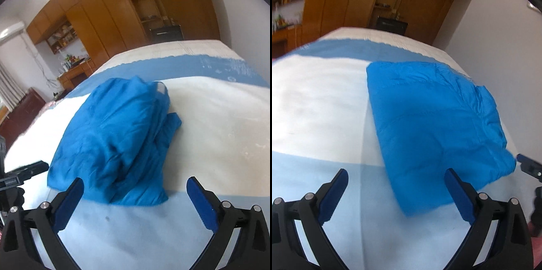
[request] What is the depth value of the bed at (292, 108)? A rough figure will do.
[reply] approximately 17 centimeters
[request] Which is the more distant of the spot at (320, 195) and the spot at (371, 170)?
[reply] the spot at (371, 170)
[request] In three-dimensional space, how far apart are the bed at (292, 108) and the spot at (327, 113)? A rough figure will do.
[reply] approximately 9 centimeters
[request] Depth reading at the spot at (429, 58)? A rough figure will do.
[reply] approximately 62 centimeters
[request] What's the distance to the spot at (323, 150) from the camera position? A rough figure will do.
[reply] approximately 16 centimeters
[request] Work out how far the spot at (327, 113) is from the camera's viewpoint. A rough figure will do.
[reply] approximately 20 centimeters
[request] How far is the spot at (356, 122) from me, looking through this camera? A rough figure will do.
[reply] approximately 21 centimeters
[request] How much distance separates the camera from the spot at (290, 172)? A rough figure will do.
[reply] approximately 12 centimeters
